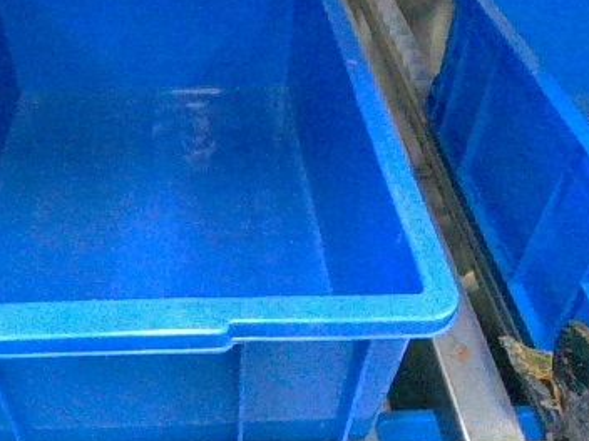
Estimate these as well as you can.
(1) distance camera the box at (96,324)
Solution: 0.305 metres.
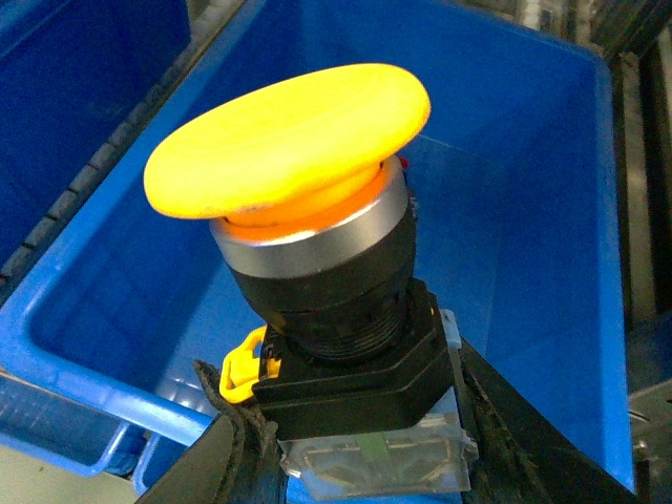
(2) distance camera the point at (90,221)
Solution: 0.246 metres.
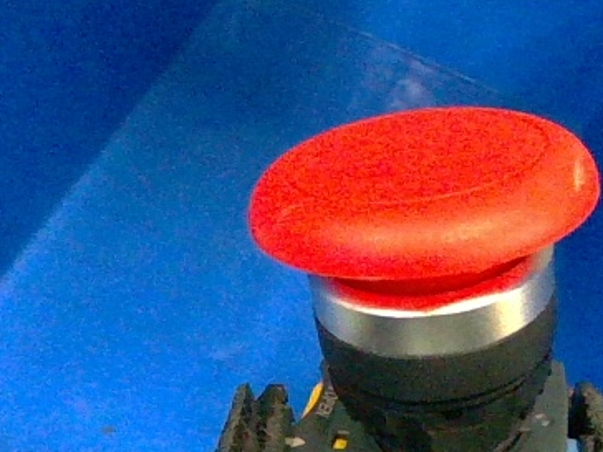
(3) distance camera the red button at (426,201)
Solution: 0.065 metres.
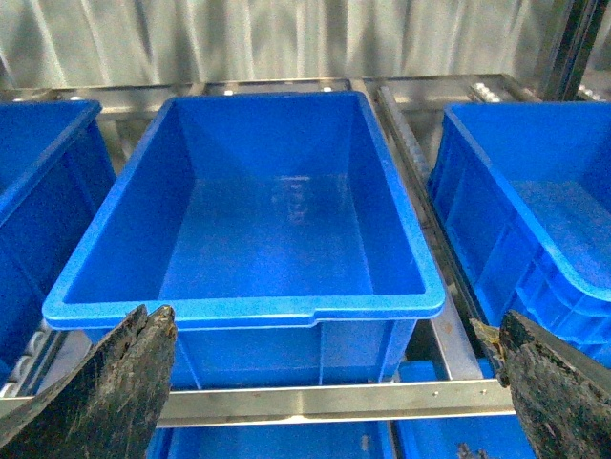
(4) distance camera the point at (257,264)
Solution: 0.588 metres.
